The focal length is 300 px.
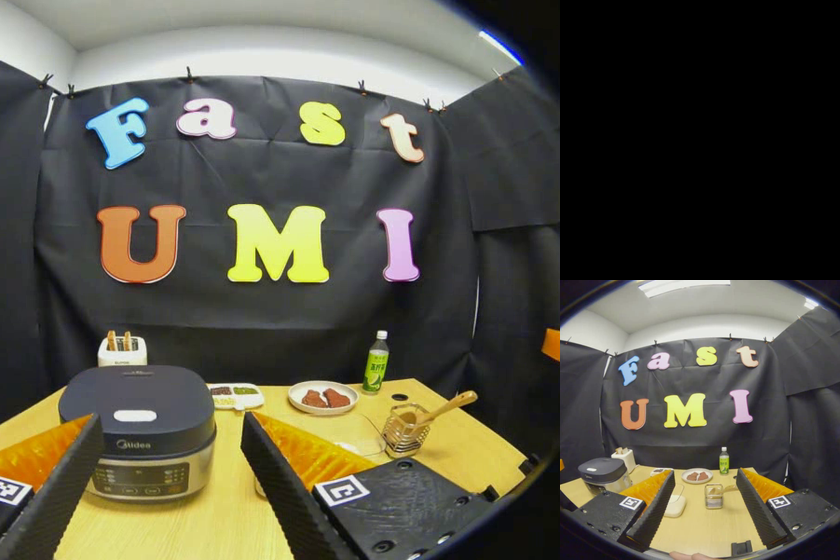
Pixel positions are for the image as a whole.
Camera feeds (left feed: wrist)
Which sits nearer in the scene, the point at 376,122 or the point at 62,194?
the point at 62,194

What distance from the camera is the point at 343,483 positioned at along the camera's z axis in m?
0.08

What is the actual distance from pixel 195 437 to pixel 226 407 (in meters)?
0.38

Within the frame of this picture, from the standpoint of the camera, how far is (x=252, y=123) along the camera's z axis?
3.071ft

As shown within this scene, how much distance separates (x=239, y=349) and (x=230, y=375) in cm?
10.1

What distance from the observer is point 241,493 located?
327mm

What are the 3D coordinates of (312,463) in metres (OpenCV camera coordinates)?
(0.021, 0.087, 0.106)

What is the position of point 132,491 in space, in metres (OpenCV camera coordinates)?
(-0.147, 0.292, 0.237)

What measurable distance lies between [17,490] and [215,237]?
884 mm

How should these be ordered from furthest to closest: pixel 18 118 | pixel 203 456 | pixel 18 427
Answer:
pixel 18 118
pixel 18 427
pixel 203 456

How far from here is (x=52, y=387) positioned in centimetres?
74.7

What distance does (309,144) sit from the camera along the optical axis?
3.150 ft

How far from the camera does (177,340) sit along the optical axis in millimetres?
836

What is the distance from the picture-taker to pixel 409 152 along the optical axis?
98.7 centimetres

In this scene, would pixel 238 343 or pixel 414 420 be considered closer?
pixel 414 420

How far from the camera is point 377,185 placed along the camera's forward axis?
3.207 feet

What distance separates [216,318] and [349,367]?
484 mm

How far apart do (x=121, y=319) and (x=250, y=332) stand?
0.40 meters

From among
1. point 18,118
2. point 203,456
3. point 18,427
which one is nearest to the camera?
point 203,456

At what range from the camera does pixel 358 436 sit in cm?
50.7

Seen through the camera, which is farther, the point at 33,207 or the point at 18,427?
the point at 33,207

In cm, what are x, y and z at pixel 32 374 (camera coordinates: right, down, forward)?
(-82.2, 38.2, 70.6)

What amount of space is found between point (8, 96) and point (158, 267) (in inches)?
43.61
